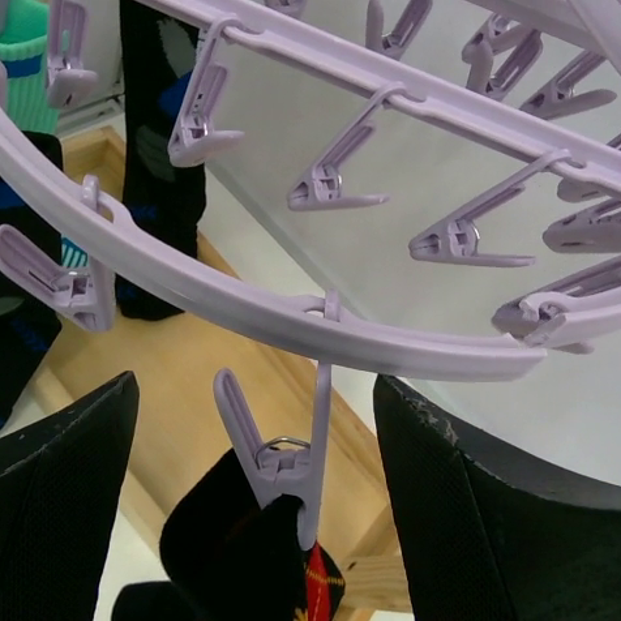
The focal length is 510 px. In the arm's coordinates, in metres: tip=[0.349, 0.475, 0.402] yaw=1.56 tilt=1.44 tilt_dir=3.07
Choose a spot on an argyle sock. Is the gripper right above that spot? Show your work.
Argyle sock: at (163, 197)
Spot straight below the gripper: (253, 381)
Gap right in the image ≈ 0.002 m
Gap up in the image ≈ 0.279 m
Image right, in the arm's axes = (cos(yaw), sin(yaw)) = (cos(1.56), sin(1.56)) = (0.011, 1.000)
Image up, in the arm's axes = (-sin(yaw), cos(yaw)) = (-1.000, 0.011)
Move = gap right * image right + gap up * image up = 0.002 * (0.011, 1.000) + 0.279 * (-1.000, 0.011) = (-0.279, 0.005) m
Goal = tip + move = (0.349, 0.475) + (-0.279, 0.005) = (0.070, 0.480) m
Distance to move = sqrt((-0.279)^2 + 0.005^2) = 0.279 m
Lined up (within 0.02 m)? 0.279 >= 0.02, so no
